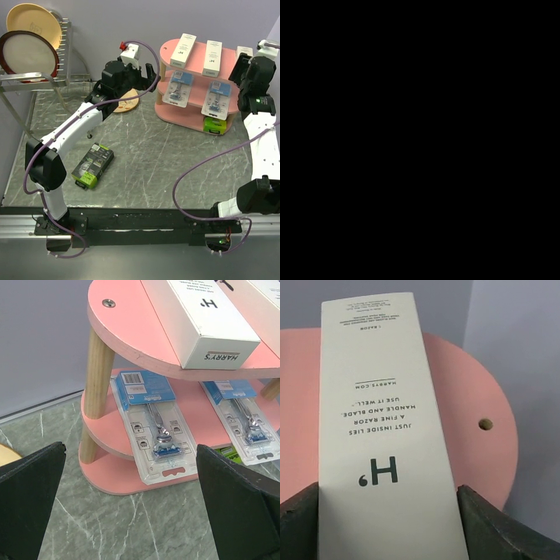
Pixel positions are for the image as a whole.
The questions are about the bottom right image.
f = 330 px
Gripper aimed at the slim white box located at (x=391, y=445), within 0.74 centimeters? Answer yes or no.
No.
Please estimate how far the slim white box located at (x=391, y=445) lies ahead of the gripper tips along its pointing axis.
12 millimeters.
